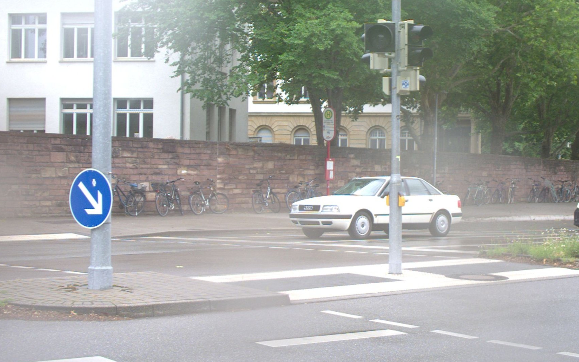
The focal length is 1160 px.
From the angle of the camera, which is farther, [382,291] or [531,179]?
[531,179]

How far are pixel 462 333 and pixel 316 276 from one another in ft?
13.2

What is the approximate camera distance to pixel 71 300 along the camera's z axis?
1079 cm

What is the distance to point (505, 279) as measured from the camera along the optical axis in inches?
577

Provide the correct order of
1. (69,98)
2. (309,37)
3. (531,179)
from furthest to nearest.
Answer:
(531,179), (69,98), (309,37)

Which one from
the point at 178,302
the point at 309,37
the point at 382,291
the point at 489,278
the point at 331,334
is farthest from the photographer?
the point at 309,37

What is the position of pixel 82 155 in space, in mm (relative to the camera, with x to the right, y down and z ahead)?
(-5680, -684, 31662)

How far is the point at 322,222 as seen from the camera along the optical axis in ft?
82.7

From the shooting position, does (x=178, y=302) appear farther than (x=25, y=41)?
No

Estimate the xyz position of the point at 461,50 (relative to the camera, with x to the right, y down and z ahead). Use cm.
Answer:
(571, -430, 3853)

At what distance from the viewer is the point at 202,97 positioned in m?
46.9

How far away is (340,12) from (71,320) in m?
26.2

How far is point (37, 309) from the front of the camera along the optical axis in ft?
34.3

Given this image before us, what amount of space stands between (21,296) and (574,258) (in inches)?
341

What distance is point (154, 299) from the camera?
36.2 ft

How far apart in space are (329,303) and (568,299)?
2.79 meters

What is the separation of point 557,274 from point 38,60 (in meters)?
35.8

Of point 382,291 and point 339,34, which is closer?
point 382,291

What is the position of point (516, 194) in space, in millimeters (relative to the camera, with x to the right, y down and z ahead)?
(10403, 589, 53121)

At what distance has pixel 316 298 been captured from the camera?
482 inches

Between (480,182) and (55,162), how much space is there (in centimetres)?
2132

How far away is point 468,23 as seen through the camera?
37422mm

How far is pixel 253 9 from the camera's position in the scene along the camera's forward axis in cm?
3808
